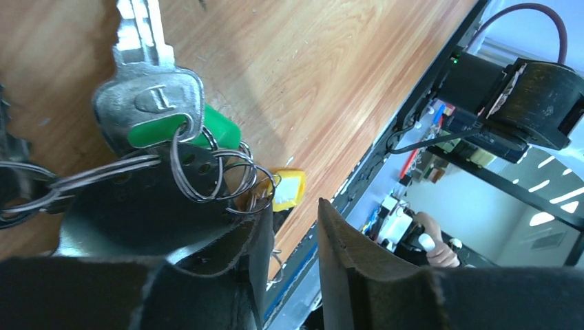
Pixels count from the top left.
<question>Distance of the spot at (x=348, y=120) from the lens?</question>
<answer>About 8.2in.</answer>
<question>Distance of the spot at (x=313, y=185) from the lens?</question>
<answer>About 8.9in.</answer>
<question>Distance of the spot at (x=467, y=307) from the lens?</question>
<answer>About 1.2in.</answer>
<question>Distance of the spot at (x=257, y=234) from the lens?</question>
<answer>About 3.8in.</answer>
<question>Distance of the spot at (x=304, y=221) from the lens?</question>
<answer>About 10.2in.</answer>
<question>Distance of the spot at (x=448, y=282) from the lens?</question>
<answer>About 1.3in.</answer>
